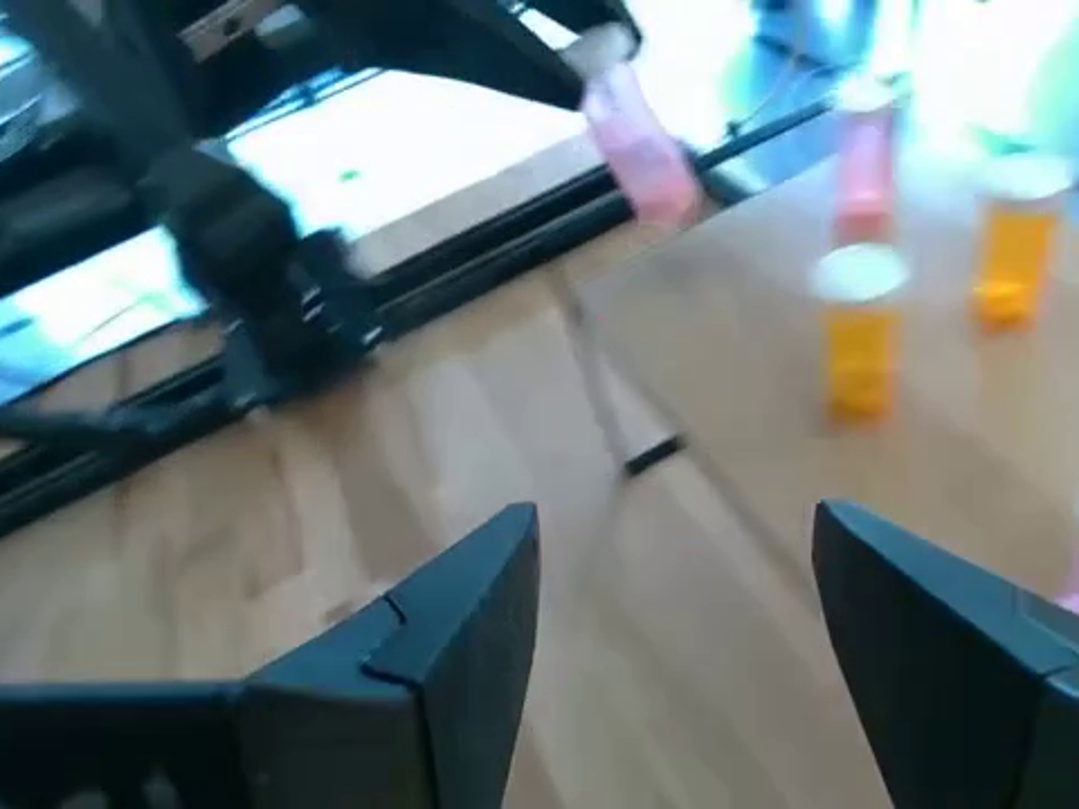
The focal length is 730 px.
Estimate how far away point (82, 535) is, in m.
0.526
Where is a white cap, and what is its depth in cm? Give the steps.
Position in the image: (862, 273)
Edges: (814, 273), (907, 273)
Size in pixels = 907 - 814 = 93 px
Real size ~ 2.8 cm
Distance from the camera = focal length * real size / size in pixels = 730 * 2.8 / 93 = 22.0 cm
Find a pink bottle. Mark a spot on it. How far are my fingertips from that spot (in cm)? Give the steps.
Where the fingertips would meet: at (690, 529), depth ~ 10.9 cm
Pink bottle: at (641, 153), depth ~ 23.8 cm
Ahead = object depth - fingertip depth = 23.8 - 10.9 = 12.9 cm
Right of the fingertips ~ -0.3 cm
Down from the fingertips ~ -10.1 cm
Total distance = sqrt(ahead**2 + right**2 + down**2) = sqrt(12.9**2 + (-0.3)**2 + (-10.1)**2) = 16.4 cm
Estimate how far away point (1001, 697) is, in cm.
6.4
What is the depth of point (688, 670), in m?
0.368
